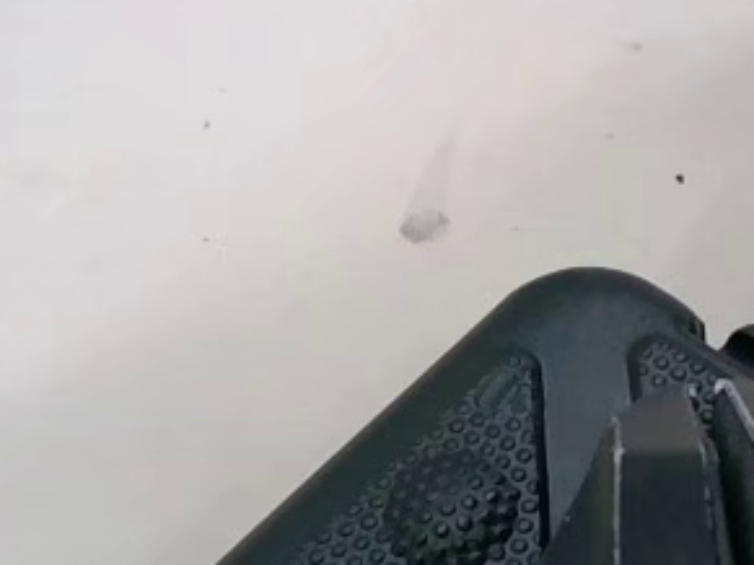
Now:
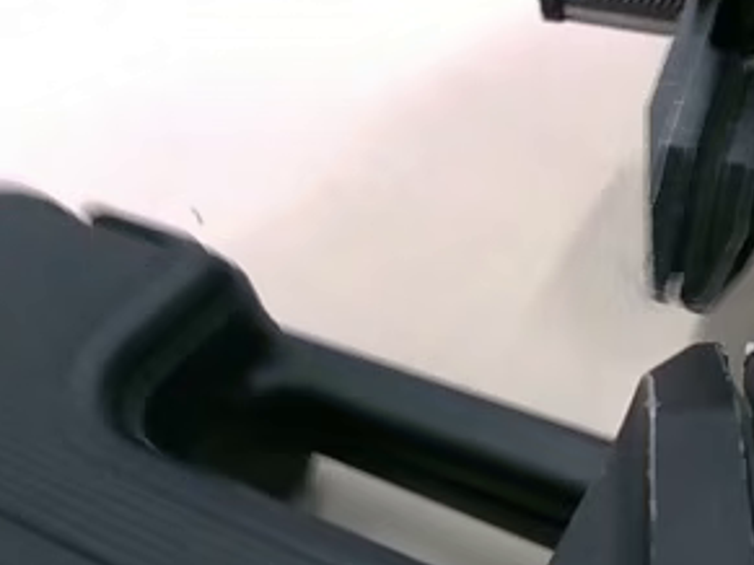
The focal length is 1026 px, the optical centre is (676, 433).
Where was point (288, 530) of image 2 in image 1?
moved
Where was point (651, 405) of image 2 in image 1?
on the gripper
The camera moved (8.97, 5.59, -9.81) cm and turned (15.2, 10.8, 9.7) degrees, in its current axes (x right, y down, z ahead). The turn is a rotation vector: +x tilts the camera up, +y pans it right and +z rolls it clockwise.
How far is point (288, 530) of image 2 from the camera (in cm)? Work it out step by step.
Match in image 1: it moved, so can't triangulate
Estimated depth ≈ 14.0 cm
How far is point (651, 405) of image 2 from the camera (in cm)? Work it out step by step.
Match in image 1: it moves with the camera, so can't triangulate
Estimated depth ≈ 8.3 cm
